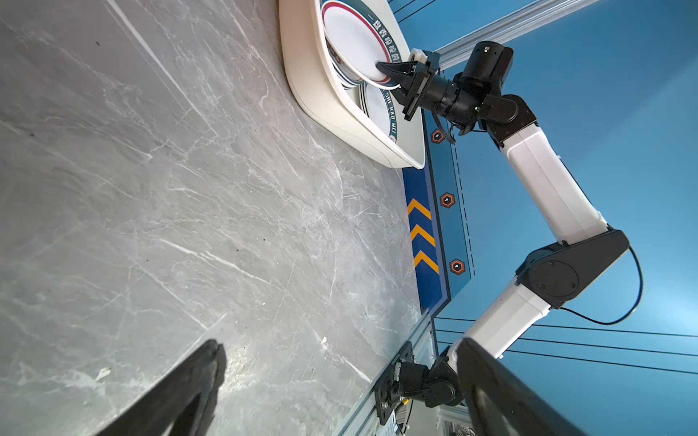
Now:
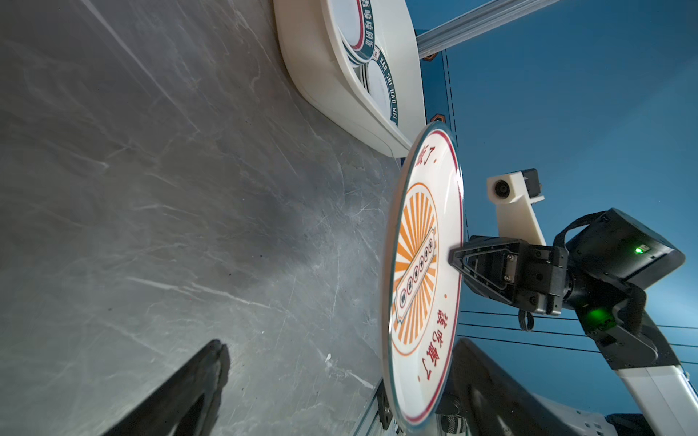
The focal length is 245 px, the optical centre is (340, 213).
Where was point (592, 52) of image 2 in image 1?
[580, 69]
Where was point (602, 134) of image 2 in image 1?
[595, 144]
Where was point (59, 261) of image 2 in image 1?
[116, 219]
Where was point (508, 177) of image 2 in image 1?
moved
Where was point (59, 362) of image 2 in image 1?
[112, 291]
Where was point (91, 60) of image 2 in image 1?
[145, 83]
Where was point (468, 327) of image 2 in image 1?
hidden
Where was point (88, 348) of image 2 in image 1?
[131, 286]
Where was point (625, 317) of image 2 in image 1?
moved
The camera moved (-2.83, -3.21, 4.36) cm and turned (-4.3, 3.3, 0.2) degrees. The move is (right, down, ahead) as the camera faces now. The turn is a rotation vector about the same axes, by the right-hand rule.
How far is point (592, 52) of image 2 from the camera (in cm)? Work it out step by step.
Same point in image 1: (580, 69)
Lens distortion: small, but non-square pixels can throw off triangulation
Estimated depth ≈ 57.4 cm
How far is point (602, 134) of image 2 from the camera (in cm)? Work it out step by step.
Same point in image 1: (595, 144)
Lens distortion: small
Corrected for the turn = (595, 144) rotated by (4.3, -3.3, -0.2) degrees = (572, 127)
Disparity in x = 572 − 602 = -30 px
Pixels from centre = 572 − 340 = 232 px
Depth = (focal length × move right − pixels from centre × move ahead) / disparity = (245 × (-2.83) − 232 × 4.36) / (-30) = (-693.35 − 1011.52) / (-30) = -1704.87 / (-30) = 56.8 cm
